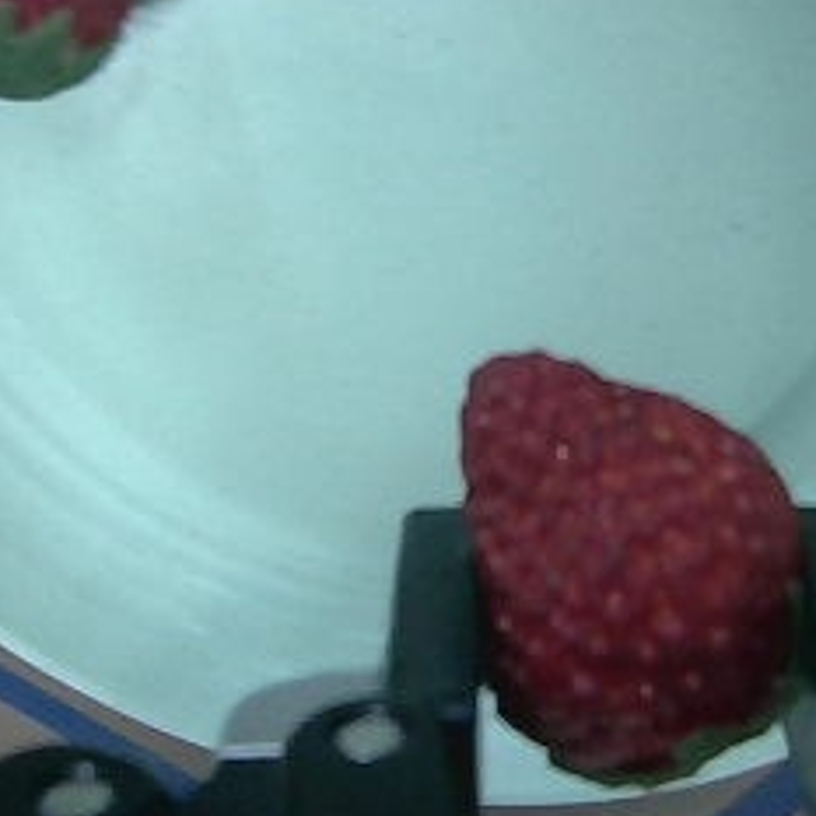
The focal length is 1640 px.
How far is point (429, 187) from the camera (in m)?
0.23
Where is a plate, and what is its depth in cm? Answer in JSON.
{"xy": [597, 15], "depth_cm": 20.9}
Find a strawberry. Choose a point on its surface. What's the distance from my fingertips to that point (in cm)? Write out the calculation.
Where the fingertips would meet: at (636, 598), depth ≈ 15.9 cm
Strawberry: at (635, 523), depth ≈ 13.2 cm
Forward = object depth - fingertip depth = 13.2 - 15.9 = -2.7 cm
Right of the fingertips ≈ -0.2 cm
Down from the fingertips ≈ -1.3 cm
Distance = √(forward² + right² + down²) = √((-2.7)² + (-0.2)² + (-1.3)²) = 3.0 cm
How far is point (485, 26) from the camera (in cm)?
21.3
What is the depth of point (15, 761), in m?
0.11
